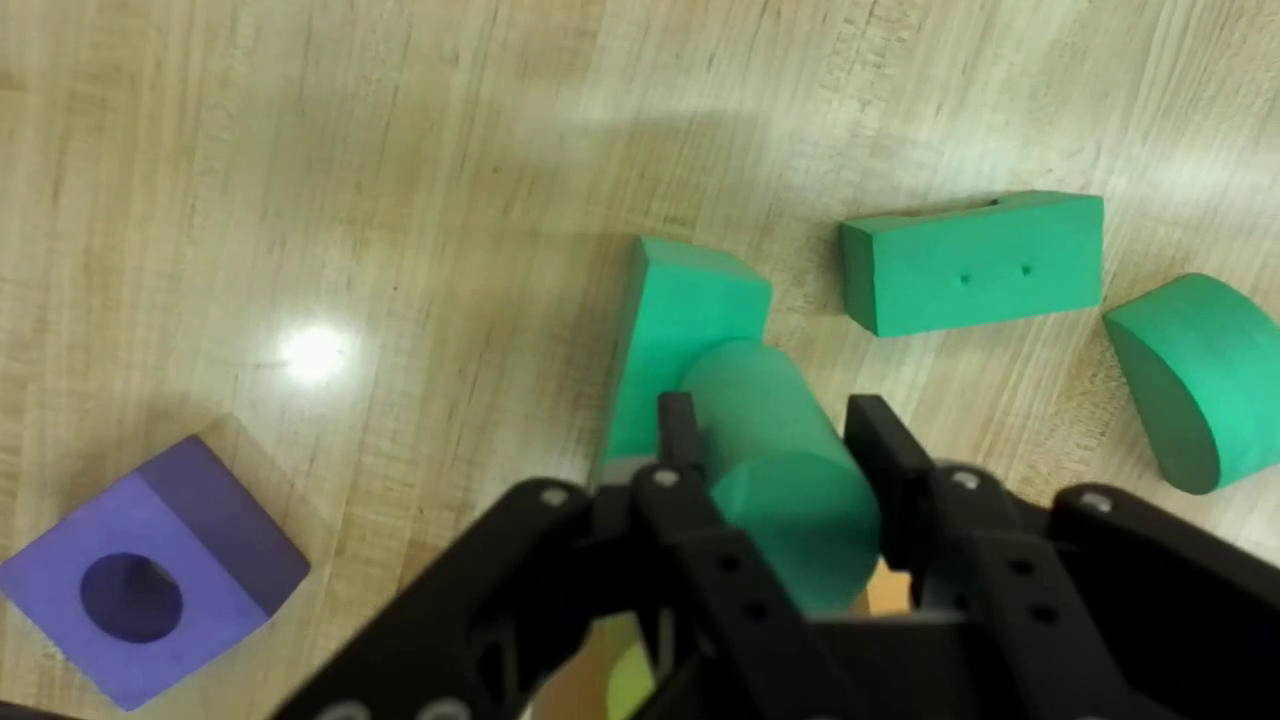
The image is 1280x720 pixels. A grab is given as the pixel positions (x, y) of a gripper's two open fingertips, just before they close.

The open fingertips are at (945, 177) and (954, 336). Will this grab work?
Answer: Yes

